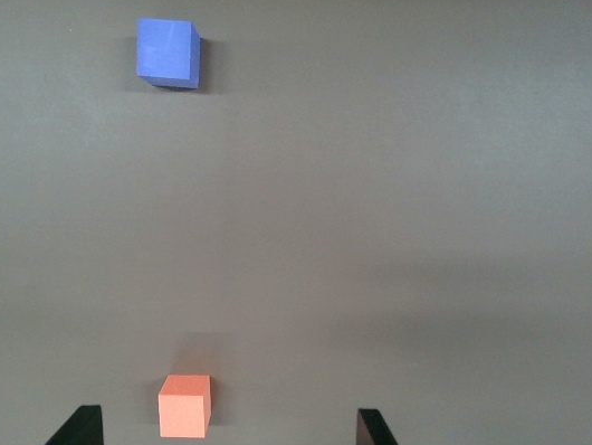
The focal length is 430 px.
<question>Is the orange block at pixel (183, 397) too wide to fit between gripper fingers opened all the way to 0.2 metres? Reply YES or NO.</question>
<answer>NO</answer>
<question>Image-space vertical direction needed to move the orange block at pixel (183, 397) onto the blue block at pixel (168, 44): up or down?</question>
<answer>up</answer>
<question>Should the blue block at pixel (168, 44) be moved right or left so that it lands in the horizontal middle of the photo?</question>
<answer>right</answer>
<question>Give the horizontal direction the orange block at pixel (183, 397) has to move in to be centred in the image.</question>
<answer>right</answer>
